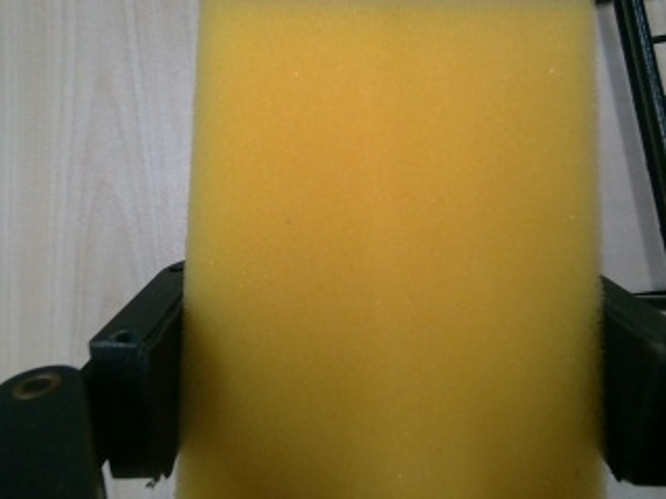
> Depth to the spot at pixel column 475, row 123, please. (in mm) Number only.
62
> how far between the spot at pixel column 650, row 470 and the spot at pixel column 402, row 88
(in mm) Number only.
69
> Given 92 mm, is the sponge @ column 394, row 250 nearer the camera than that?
Yes
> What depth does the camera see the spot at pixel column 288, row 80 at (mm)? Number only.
64
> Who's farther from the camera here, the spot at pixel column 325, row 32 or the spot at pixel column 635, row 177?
spot at pixel column 635, row 177
